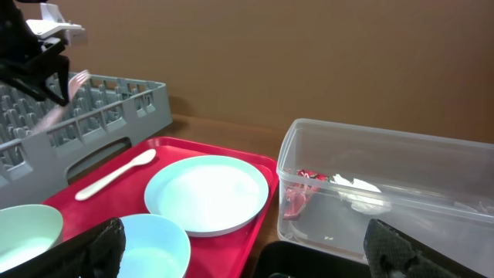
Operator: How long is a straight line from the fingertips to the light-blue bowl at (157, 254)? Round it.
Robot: approximately 23 cm
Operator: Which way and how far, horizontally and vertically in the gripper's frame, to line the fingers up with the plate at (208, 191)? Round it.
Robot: 6 cm to the left / 17 cm down
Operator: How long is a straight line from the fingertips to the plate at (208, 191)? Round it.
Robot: approximately 31 cm
